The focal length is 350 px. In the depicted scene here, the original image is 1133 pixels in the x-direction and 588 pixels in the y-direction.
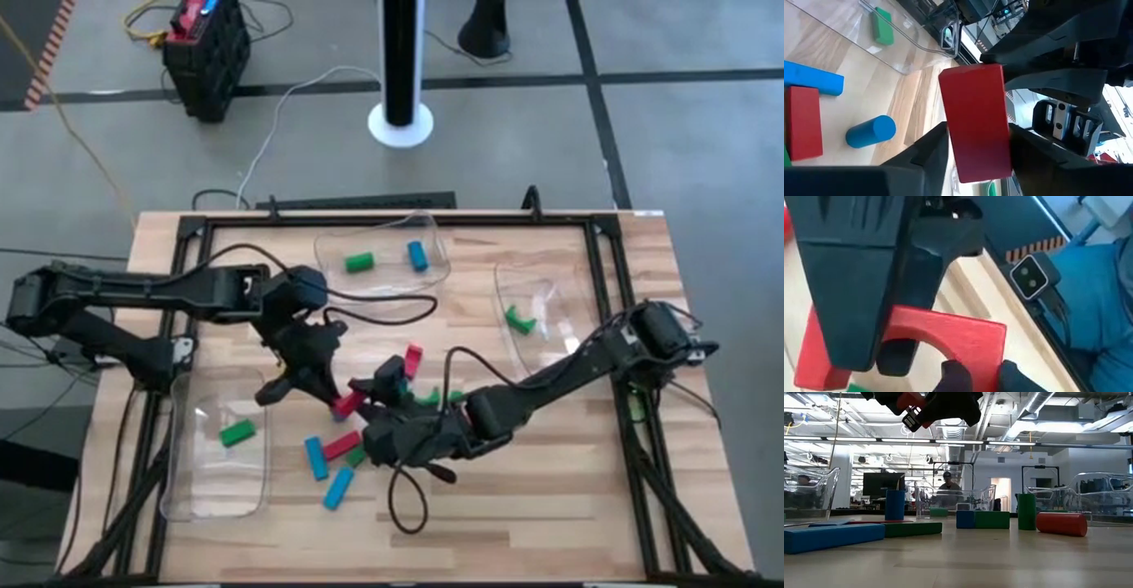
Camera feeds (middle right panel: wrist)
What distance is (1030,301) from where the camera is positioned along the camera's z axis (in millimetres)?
438

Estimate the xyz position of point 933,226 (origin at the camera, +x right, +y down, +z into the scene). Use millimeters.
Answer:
(-11, -29, 155)

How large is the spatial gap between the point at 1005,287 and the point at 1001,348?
0.34 m

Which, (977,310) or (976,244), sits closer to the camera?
(976,244)

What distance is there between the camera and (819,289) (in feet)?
0.32

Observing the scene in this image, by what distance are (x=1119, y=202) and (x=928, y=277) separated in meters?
0.83

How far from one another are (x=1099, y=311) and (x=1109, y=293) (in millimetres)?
49

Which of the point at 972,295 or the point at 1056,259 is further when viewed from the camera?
the point at 1056,259

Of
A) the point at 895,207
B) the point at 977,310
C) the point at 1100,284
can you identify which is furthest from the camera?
the point at 1100,284

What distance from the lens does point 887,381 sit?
0.31 metres

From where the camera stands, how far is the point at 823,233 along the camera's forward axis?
0.10 meters

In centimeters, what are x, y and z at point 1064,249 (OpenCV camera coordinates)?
(27.1, -11.3, 92.4)

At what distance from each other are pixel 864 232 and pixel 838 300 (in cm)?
2.0

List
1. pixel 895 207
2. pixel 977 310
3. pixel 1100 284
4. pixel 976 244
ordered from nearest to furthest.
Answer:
pixel 895 207 < pixel 976 244 < pixel 977 310 < pixel 1100 284

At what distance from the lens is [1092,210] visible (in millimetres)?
841

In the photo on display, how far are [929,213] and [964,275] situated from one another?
27.0 cm

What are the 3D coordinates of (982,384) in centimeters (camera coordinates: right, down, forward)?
(0.7, 2.7, 10.5)

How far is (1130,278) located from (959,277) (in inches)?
20.30

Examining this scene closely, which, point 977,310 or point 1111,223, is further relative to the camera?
point 1111,223

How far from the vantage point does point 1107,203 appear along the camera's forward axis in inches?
32.45

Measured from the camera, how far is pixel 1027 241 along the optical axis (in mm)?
1871

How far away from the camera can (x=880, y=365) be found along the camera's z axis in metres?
0.13

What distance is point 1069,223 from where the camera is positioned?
7.068 feet
